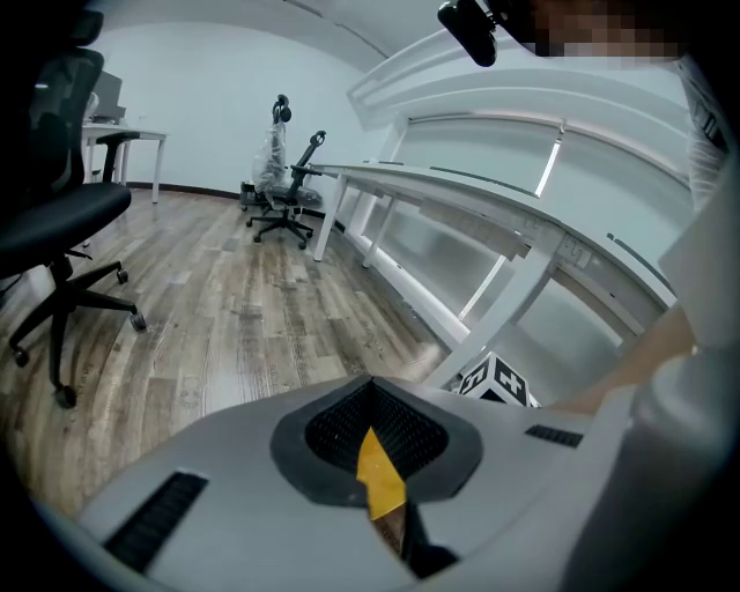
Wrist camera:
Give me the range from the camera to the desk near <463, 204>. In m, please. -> Approximately 0.419 meters.
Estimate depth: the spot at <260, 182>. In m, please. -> Looks like 1.073 meters.
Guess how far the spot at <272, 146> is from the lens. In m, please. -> I'd say 0.944 meters.
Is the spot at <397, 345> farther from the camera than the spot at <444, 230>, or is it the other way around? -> the spot at <444, 230>
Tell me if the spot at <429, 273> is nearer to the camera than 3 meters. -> yes
